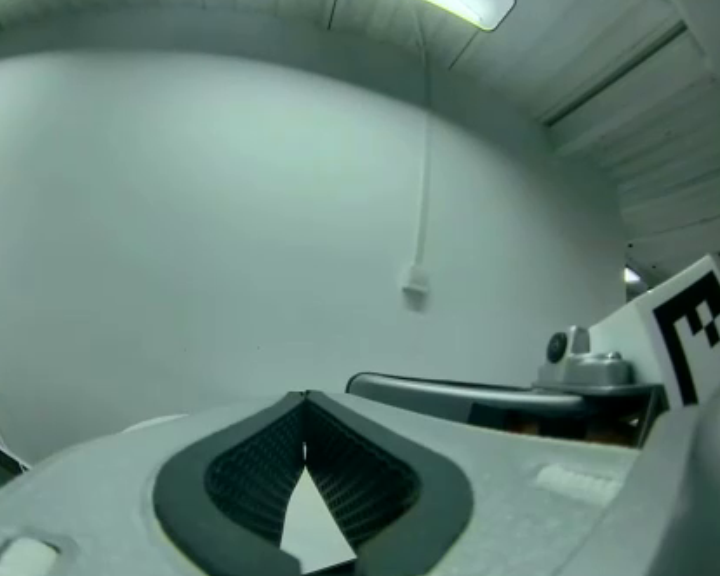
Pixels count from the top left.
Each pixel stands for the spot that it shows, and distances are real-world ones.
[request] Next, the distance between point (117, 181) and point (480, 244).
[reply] 156.9 cm
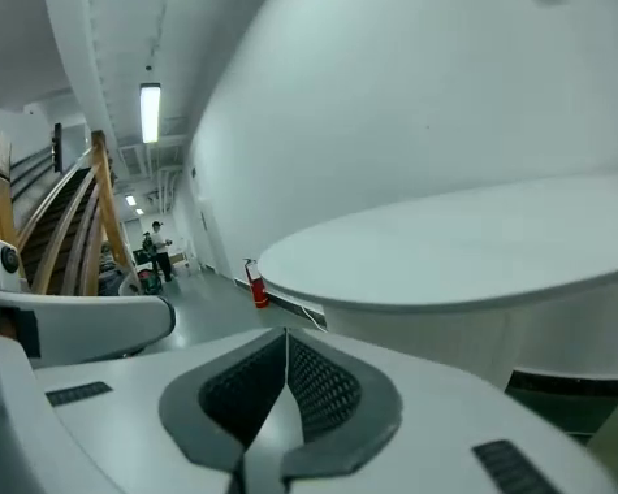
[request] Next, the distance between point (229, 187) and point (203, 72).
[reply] 142.2 cm
